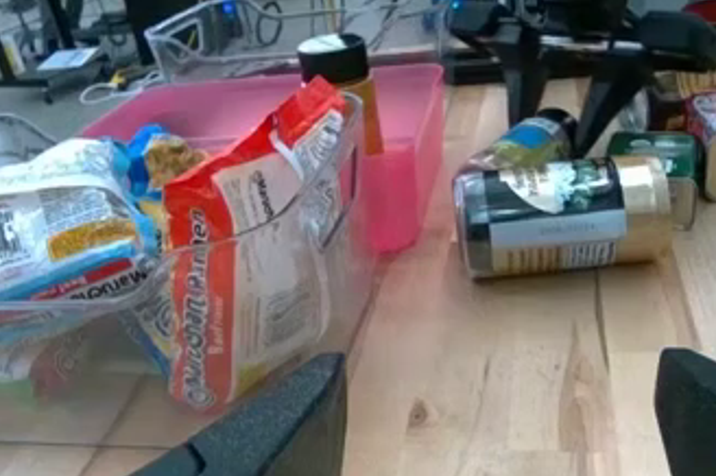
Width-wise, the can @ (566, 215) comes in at 0.059 m.
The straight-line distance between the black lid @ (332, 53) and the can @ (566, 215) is 0.187 m.
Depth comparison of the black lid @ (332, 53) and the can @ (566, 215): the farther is the black lid.
